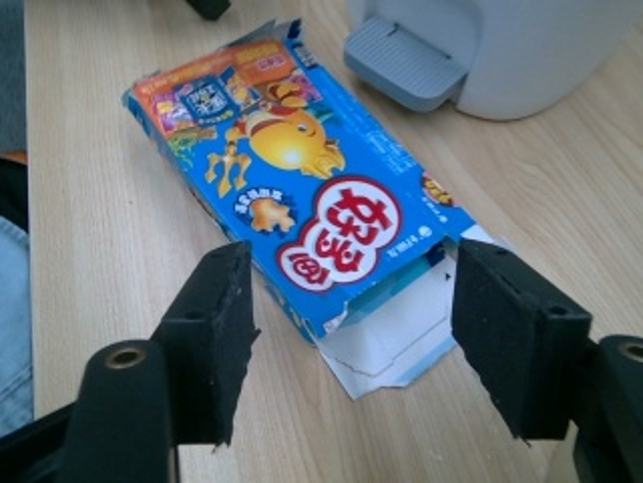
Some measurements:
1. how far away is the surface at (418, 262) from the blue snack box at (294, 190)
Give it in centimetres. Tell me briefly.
Estimated: 7.1 centimeters.
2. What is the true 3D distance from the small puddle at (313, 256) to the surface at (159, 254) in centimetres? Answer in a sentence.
There isn't a small puddle in this view.
